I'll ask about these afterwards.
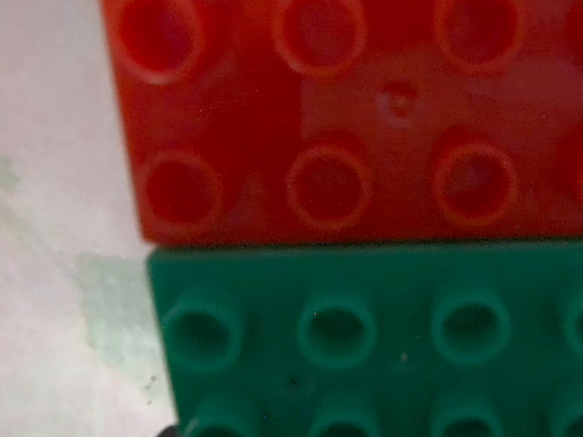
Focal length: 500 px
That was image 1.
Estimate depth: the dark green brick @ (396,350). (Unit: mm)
66 millimetres
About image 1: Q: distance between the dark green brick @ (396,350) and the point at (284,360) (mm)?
15 millimetres
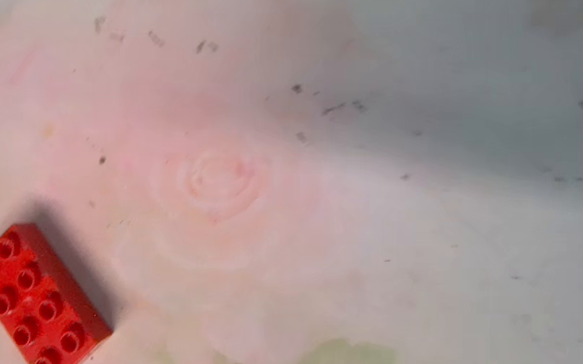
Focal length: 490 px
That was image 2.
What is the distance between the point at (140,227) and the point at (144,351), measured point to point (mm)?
53 millimetres
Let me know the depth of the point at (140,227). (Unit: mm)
220 millimetres
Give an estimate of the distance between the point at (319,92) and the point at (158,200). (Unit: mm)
85 millimetres
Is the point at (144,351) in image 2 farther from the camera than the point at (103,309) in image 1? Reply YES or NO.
YES
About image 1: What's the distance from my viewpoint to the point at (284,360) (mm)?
70 millimetres
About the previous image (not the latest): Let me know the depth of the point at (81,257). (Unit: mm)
118 millimetres
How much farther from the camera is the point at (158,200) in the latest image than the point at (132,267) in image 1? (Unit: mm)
104 millimetres
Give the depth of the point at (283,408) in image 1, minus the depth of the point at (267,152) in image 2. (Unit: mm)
-148 millimetres
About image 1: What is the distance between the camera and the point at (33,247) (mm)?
119 millimetres
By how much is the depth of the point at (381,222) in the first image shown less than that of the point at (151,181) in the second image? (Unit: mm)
161 millimetres
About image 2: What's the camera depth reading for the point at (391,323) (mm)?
217 millimetres
